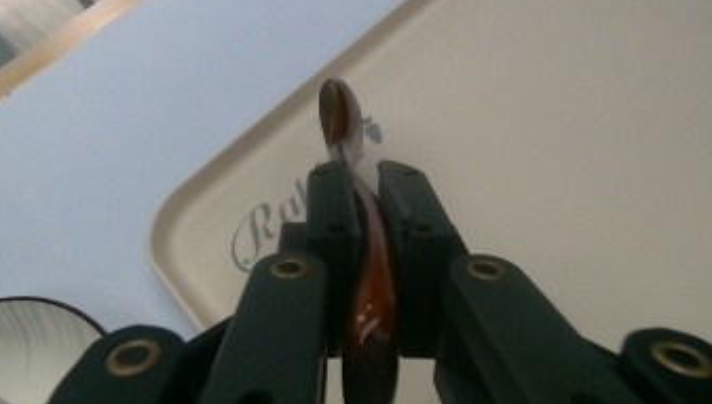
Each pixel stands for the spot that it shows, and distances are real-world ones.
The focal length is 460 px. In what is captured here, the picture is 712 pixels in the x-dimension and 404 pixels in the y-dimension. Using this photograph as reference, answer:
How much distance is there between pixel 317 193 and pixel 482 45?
7.42 inches

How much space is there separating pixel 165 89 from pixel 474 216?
0.718 feet

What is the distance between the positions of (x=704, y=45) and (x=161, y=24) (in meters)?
0.341

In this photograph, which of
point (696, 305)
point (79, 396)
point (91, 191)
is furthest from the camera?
point (91, 191)

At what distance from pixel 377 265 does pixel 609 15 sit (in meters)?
0.228

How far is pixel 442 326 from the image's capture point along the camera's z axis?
83 millimetres

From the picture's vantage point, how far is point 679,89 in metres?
0.211

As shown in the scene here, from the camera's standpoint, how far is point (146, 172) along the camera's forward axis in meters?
0.259

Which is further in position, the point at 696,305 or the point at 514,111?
the point at 514,111

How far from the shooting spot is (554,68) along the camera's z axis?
0.763ft

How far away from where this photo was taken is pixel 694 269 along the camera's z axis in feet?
0.553

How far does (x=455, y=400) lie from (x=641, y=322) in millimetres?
119

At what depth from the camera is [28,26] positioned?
73.60 inches

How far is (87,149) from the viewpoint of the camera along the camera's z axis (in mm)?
283

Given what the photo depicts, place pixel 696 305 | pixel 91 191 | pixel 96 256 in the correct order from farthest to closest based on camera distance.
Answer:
pixel 91 191, pixel 96 256, pixel 696 305

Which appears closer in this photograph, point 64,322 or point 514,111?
point 64,322

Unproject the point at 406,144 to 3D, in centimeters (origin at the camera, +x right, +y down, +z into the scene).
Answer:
(2.4, -2.8, 22.6)

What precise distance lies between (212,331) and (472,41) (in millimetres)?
229

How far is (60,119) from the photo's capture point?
0.306 meters

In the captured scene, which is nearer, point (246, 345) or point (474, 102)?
point (246, 345)

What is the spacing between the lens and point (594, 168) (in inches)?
7.81

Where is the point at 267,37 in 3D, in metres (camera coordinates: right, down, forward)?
(-0.060, -0.110, 0.305)

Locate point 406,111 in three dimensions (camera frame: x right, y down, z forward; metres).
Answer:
(0.026, -0.047, 0.238)
